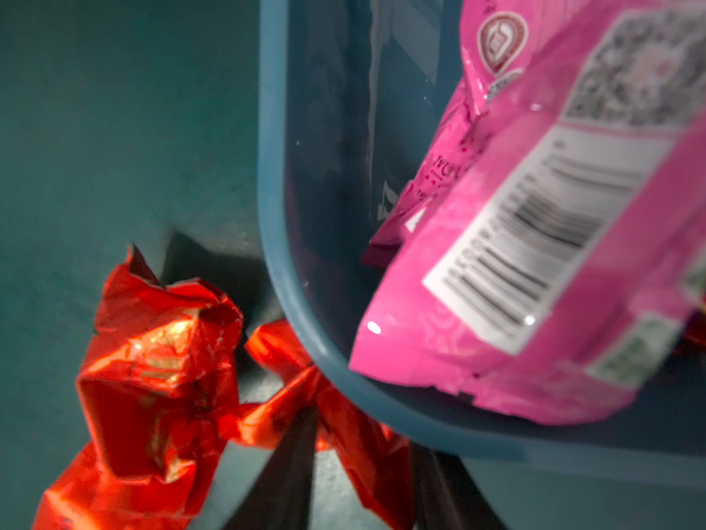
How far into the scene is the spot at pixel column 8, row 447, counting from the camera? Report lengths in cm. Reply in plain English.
Along the camera's viewing axis, the spot at pixel column 8, row 447 is 15cm out.
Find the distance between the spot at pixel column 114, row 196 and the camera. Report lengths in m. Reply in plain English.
In camera coordinates, the spot at pixel column 114, row 196 has a depth of 0.14m.
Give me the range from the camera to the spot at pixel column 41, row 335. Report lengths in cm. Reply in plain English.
Looking through the camera, the spot at pixel column 41, row 335 is about 14cm away.
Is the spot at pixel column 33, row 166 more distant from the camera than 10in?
no
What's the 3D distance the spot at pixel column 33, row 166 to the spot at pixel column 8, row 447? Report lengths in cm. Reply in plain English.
Taking depth into account, the spot at pixel column 33, row 166 and the spot at pixel column 8, row 447 are 13cm apart.
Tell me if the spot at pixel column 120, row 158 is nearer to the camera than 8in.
yes
